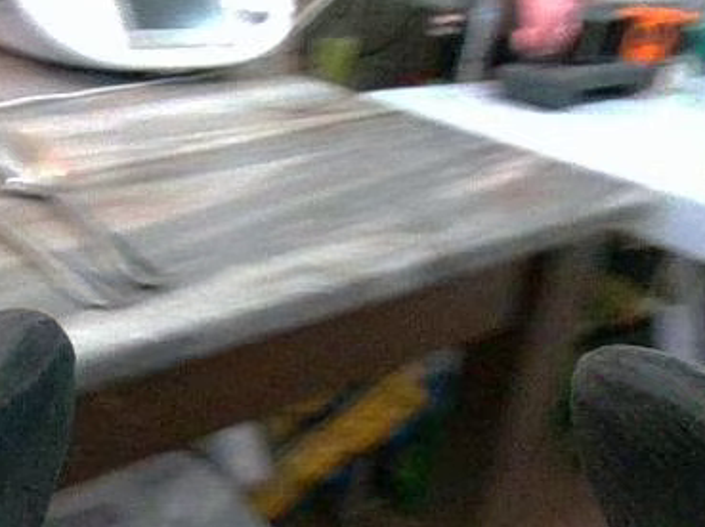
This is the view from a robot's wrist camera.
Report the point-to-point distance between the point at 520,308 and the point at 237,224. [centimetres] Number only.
23.6
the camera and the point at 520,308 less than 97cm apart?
Yes
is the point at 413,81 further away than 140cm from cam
No
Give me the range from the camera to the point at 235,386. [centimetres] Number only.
38.1
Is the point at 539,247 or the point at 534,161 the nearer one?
point at 539,247
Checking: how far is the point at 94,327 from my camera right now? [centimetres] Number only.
30.6
